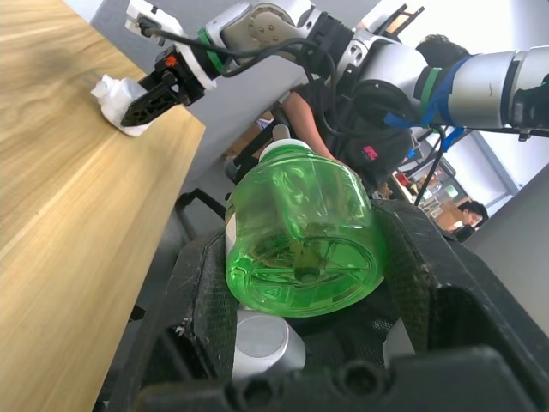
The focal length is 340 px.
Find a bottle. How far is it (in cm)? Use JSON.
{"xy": [305, 245], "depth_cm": 8.0}
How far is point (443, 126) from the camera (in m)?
0.376
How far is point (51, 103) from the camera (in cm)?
31.3
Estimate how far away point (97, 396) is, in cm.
21.4
